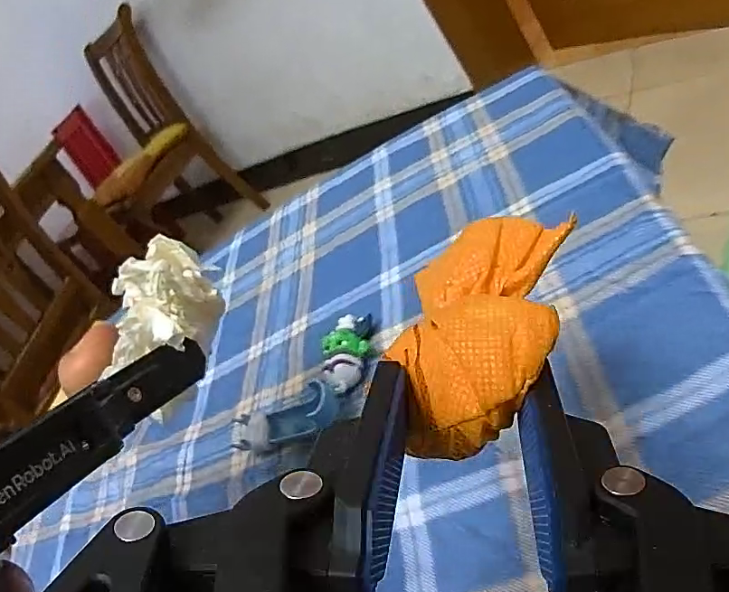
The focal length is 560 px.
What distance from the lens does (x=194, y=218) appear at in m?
2.469

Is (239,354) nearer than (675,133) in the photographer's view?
Yes

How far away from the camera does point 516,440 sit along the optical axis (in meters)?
0.207

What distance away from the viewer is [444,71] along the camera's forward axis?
1430 millimetres

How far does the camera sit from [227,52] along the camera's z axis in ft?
5.489

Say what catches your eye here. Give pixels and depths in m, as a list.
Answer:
- orange tied bag [479,338]: 0.117 m

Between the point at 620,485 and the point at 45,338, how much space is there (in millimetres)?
1253

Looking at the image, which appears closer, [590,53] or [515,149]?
[515,149]

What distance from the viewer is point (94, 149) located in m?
2.184

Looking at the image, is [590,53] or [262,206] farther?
[262,206]

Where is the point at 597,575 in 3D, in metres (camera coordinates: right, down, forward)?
(0.029, 0.039, 0.064)

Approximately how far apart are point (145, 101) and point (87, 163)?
1.928ft

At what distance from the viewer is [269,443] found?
282mm

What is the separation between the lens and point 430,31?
1.339 metres

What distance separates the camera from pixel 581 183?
0.283 metres

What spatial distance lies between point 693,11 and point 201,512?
1578 mm

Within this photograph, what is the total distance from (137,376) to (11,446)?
66 mm

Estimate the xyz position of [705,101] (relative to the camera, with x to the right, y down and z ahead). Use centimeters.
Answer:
(76.9, -43.6, 104.5)
